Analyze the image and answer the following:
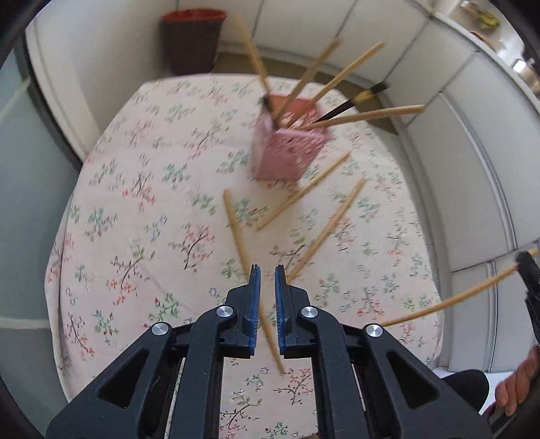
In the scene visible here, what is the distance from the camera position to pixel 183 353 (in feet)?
0.212

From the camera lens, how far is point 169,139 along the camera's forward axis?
27.3 centimetres

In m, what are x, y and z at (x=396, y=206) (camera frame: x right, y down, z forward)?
(0.238, -0.028, 0.342)

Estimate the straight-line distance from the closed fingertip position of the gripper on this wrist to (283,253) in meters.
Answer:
0.127

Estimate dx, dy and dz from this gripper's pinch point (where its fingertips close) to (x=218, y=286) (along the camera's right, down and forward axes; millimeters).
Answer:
(-58, 38, 92)

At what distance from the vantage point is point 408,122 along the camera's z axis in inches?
31.82

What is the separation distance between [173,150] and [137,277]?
18.2cm

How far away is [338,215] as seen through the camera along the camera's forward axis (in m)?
0.293

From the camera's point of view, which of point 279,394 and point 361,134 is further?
point 361,134

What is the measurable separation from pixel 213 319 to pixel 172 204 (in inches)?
8.07

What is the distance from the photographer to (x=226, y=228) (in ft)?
0.818

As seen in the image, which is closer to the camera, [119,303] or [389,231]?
[119,303]

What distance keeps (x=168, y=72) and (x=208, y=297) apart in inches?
38.61

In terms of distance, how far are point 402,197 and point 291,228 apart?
0.258 metres

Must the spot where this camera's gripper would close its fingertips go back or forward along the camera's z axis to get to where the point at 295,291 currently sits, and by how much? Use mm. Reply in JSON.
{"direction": "back", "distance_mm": 38}

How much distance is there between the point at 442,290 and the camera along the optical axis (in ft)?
2.017

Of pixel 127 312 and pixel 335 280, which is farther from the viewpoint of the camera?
pixel 335 280

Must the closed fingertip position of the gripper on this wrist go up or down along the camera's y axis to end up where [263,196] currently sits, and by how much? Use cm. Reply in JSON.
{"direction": "up", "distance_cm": 6.8}

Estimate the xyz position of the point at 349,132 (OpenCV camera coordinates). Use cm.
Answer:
(16.4, -18.3, 38.2)

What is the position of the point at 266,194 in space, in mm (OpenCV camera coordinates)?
(-5, -36, 280)

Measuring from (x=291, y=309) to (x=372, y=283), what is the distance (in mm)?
244

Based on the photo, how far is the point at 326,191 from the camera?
1.008ft

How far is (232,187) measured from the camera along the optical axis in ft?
0.888

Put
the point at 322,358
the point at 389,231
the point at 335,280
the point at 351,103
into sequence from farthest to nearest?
the point at 389,231, the point at 335,280, the point at 351,103, the point at 322,358

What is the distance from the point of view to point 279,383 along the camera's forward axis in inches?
7.65

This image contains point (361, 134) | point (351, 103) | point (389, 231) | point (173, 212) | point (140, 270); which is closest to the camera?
point (351, 103)

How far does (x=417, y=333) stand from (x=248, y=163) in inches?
15.99
